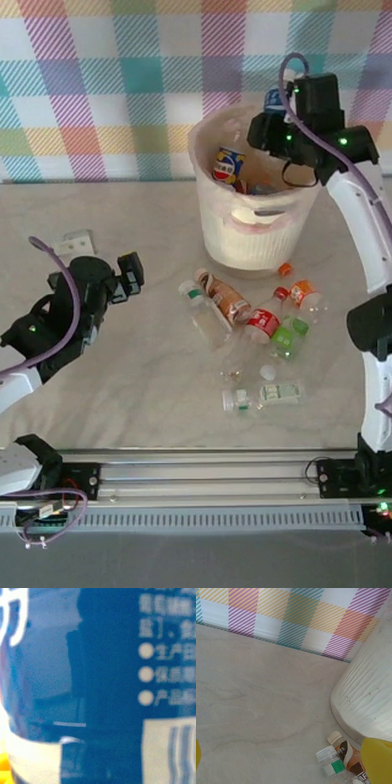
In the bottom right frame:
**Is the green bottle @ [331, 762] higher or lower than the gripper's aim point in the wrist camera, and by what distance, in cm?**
Down 19.1 cm.

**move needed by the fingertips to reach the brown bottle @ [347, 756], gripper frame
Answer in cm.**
Right 14.0 cm, down 19.9 cm, forward 16.1 cm.

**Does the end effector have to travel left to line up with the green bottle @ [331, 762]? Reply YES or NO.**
NO.

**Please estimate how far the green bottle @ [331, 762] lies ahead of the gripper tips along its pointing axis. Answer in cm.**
About 14.0 cm.

